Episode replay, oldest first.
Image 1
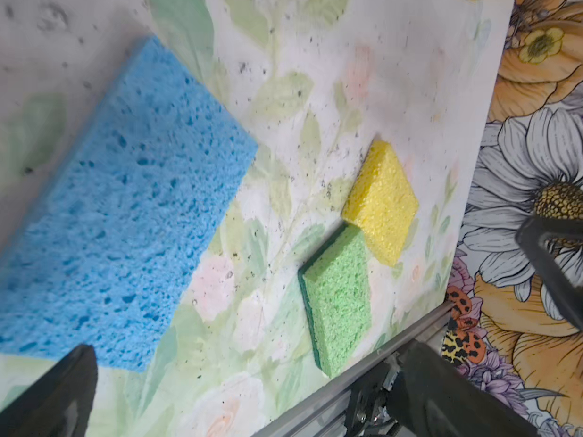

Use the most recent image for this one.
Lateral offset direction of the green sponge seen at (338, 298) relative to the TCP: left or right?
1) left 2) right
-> 2
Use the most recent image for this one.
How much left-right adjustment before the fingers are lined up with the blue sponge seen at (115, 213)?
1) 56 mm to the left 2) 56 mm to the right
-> 1
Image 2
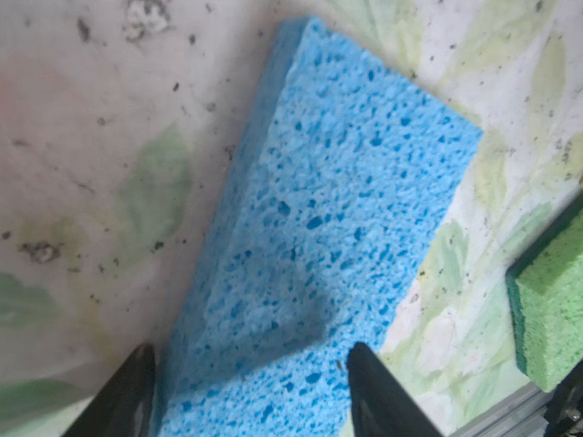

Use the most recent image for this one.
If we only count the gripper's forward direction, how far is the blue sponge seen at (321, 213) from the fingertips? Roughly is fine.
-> 11 mm
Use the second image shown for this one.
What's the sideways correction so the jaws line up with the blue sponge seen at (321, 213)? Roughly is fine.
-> 19 mm to the right
